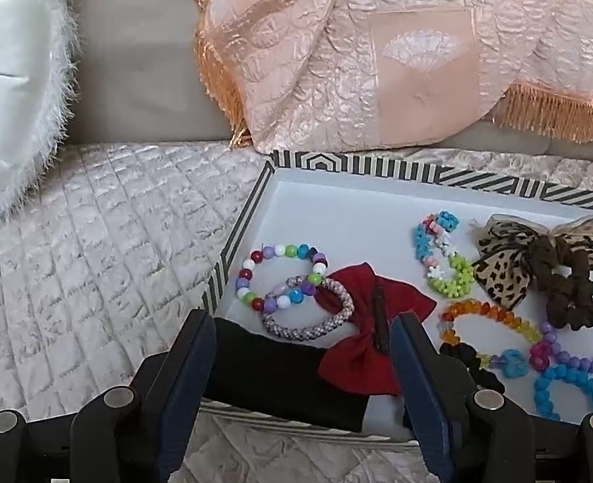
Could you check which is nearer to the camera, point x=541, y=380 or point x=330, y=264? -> point x=541, y=380
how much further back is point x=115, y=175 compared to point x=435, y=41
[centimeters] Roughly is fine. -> 10cm
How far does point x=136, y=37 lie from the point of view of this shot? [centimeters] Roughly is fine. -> 40cm
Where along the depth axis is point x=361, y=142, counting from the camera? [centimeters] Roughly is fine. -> 39cm
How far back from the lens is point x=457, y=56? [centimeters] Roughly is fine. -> 32cm
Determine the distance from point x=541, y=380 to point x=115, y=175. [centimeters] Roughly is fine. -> 45cm
